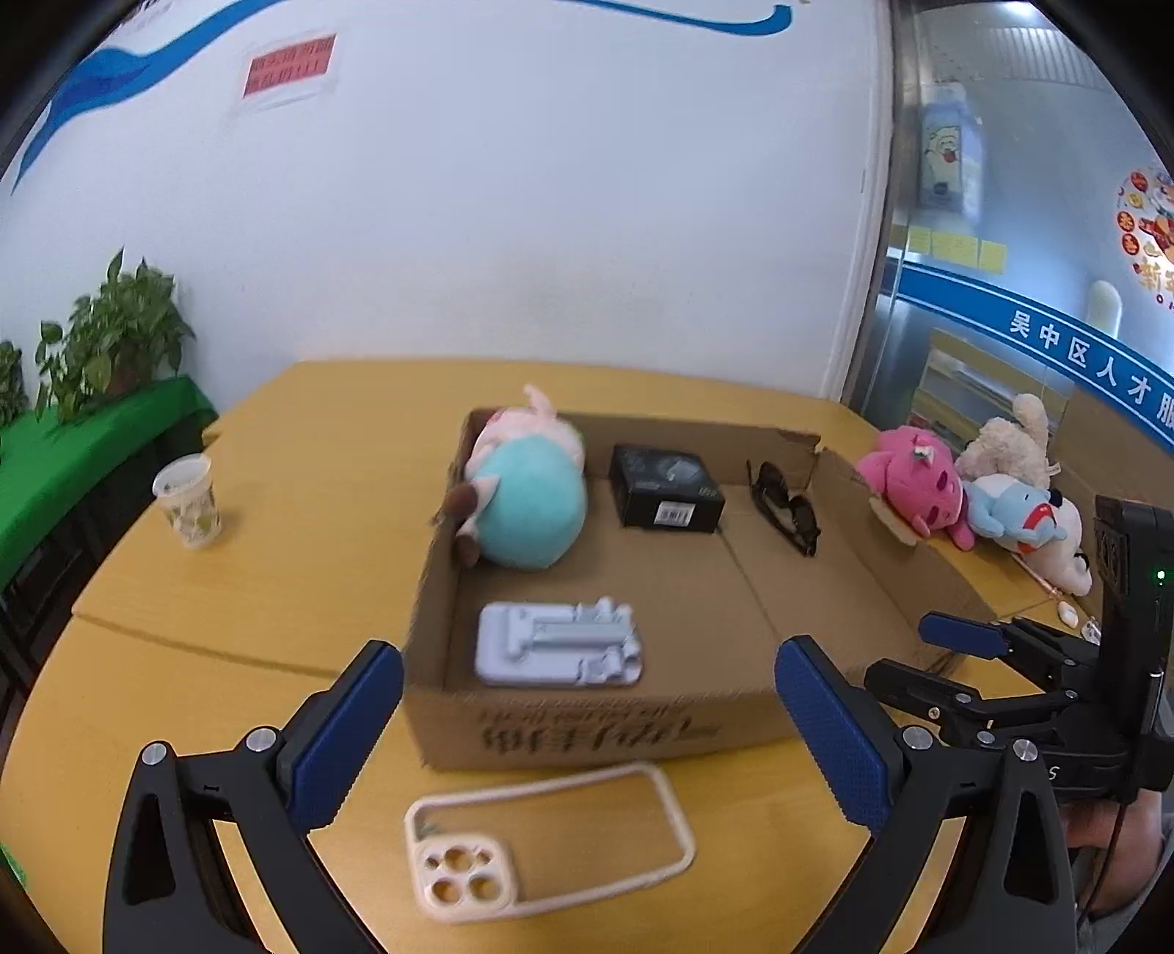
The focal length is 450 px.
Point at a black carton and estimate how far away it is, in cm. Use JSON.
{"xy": [664, 489], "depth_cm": 42.5}
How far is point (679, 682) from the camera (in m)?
0.292
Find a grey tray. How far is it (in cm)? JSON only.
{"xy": [557, 644], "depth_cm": 28.4}
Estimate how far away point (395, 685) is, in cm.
10.3
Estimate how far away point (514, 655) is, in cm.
27.1
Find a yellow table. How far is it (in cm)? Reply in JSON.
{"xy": [219, 660], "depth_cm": 24.1}
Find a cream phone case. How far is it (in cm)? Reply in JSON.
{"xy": [548, 850], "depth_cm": 18.9}
